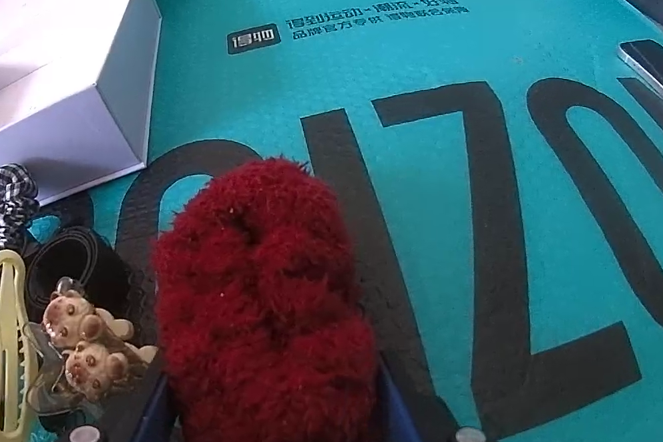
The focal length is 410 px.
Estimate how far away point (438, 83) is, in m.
0.208
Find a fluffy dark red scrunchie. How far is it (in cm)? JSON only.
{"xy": [265, 336], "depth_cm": 10.4}
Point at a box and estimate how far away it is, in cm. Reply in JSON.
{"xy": [50, 86], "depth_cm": 30.9}
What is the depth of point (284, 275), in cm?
11.1
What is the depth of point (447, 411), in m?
0.084
